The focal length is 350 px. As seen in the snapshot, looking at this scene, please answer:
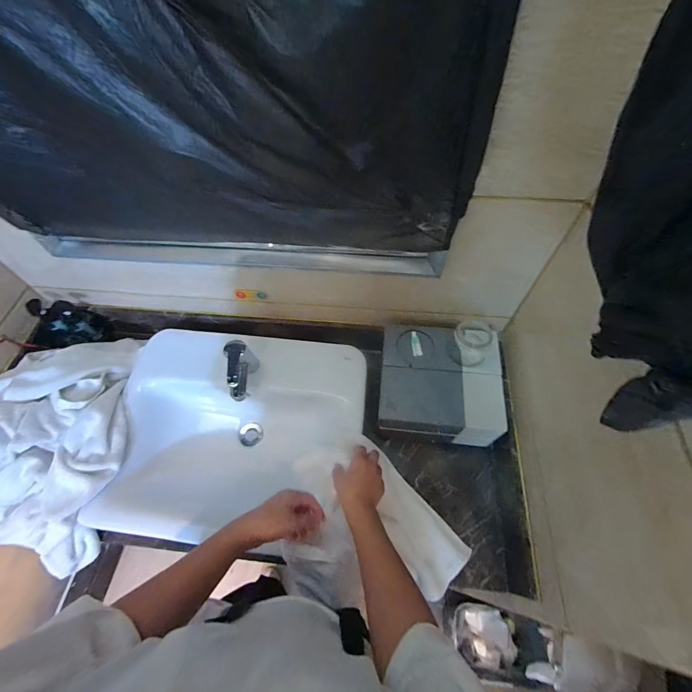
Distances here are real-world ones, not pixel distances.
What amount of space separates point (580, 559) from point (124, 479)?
0.805 meters

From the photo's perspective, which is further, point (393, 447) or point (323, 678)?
point (393, 447)

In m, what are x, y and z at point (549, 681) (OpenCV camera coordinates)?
(0.366, 0.603, 0.627)

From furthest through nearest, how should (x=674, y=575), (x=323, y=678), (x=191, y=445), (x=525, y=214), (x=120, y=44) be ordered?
1. (x=191, y=445)
2. (x=525, y=214)
3. (x=120, y=44)
4. (x=674, y=575)
5. (x=323, y=678)

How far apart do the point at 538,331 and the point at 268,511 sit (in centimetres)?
58.9

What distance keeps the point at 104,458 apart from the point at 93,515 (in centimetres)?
10.2

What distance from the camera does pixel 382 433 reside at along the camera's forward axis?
0.822 m

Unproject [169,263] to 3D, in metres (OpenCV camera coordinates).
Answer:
(-0.390, -0.183, 0.770)

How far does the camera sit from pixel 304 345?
83.6cm

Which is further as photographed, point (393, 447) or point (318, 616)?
point (393, 447)

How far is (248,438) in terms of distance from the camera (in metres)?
0.848

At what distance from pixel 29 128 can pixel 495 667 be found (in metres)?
1.613

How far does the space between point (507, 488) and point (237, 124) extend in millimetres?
827

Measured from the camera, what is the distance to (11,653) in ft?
0.913

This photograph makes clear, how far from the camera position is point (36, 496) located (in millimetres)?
673

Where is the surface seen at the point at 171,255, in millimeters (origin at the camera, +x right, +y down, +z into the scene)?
(-375, -194, 748)

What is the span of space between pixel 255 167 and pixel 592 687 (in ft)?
3.633

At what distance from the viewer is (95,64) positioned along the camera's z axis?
397 millimetres

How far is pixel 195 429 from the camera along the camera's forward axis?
32.24 inches

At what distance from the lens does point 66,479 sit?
65.9cm

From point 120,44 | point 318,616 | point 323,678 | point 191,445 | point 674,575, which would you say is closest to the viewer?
point 323,678

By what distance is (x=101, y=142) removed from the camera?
541 millimetres

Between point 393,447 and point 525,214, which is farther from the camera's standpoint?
point 393,447
